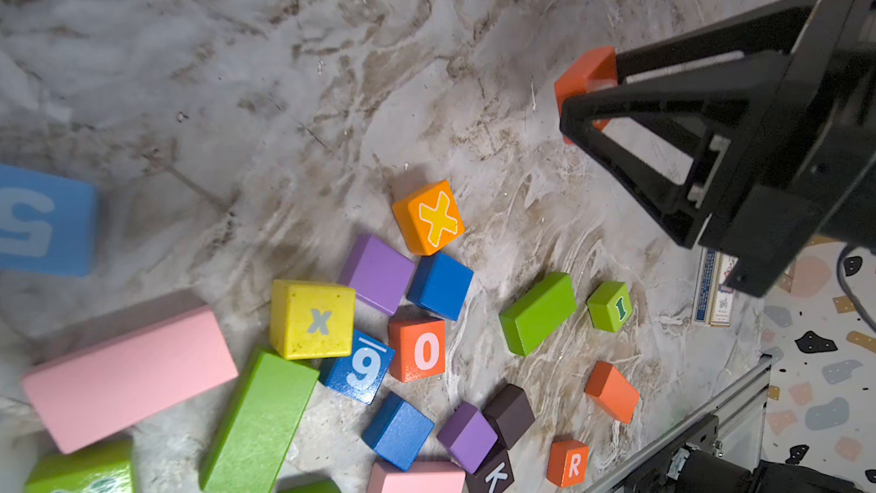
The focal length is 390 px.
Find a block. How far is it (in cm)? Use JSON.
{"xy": [95, 390], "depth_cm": 13.9}
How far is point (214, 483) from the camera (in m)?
0.165
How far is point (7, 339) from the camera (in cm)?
13.6
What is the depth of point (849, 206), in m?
0.127
